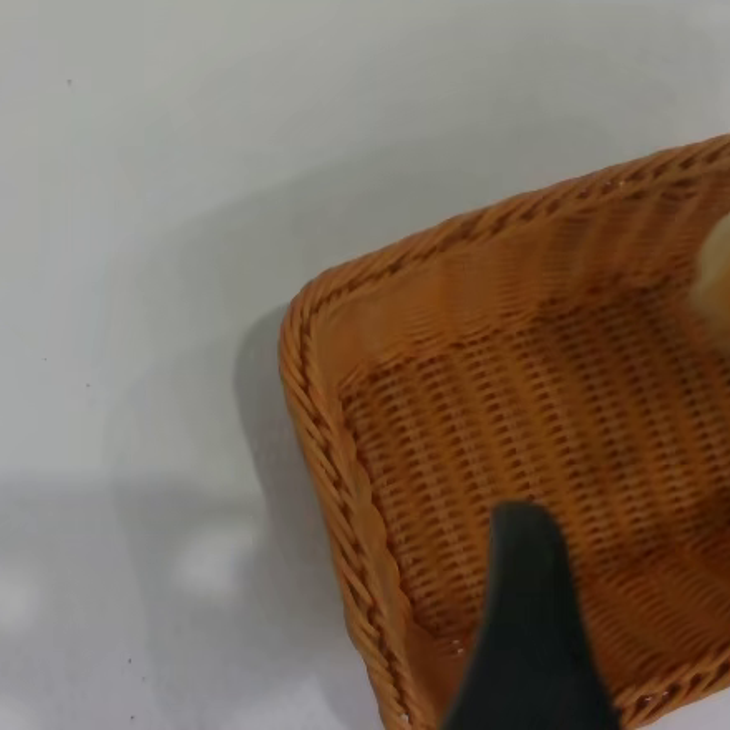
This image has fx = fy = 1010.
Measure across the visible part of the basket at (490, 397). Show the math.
Real span ≈ 21.3 cm
Opposite edges: (562, 183), (700, 698)
Apparent span = √((700 − 562)² + (698 − 183)²) = 533 px
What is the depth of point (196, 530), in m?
0.457
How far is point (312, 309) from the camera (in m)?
0.390
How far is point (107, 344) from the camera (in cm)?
46.2
